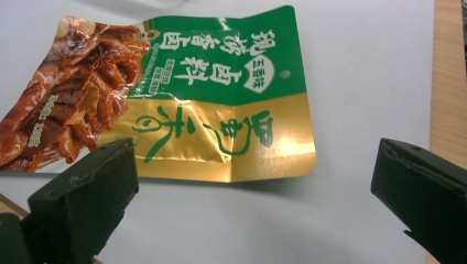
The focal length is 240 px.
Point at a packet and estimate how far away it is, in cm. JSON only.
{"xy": [185, 84], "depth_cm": 18.6}
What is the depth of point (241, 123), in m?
0.170
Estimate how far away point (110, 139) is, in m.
0.168
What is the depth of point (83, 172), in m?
0.064
